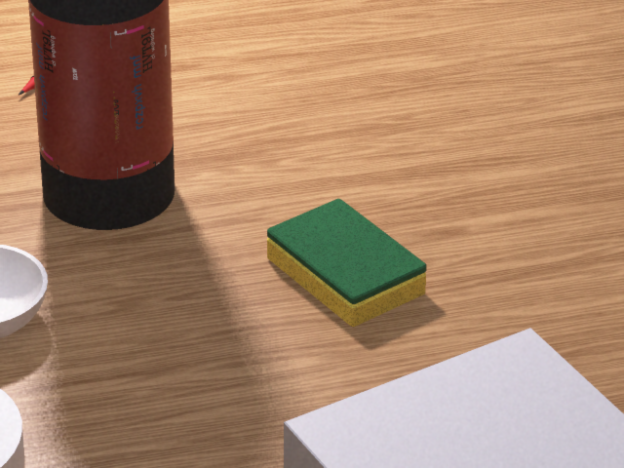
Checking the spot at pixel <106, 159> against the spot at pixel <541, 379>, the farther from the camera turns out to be the spot at pixel <106, 159>.
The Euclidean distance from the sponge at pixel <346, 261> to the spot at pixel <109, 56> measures 0.2 m.
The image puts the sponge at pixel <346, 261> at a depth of 1.5 m.
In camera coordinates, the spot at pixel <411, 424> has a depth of 1.3 m.
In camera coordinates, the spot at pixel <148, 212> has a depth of 1.6 m.
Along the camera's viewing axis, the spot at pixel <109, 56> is 1.5 m out.
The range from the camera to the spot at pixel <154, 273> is 1.5 m.
